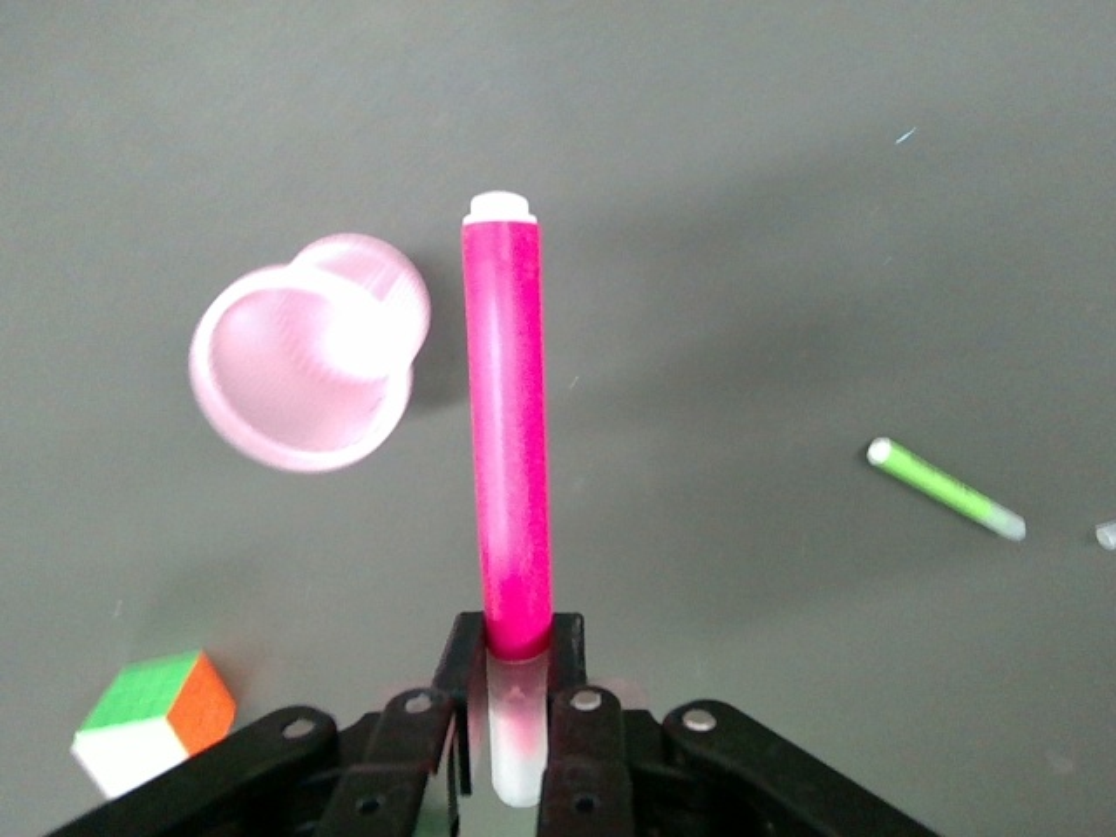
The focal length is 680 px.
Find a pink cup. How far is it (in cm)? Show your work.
Location: (311, 360)
Edges: (206, 416), (430, 303)
Apparent size = sqrt((430 - 206)^2 + (416 - 303)^2) = 251 px
Real size: about 13.1 cm
Distance = focal length * real size / apparent size = 680 * 13.1 / 251 = 35.5 cm
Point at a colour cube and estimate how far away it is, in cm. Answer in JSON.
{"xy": [154, 717], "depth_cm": 42.5}
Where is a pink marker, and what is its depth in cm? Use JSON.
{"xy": [508, 438], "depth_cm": 13.5}
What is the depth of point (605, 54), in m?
0.33
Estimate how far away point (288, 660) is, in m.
0.48
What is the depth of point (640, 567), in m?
0.47
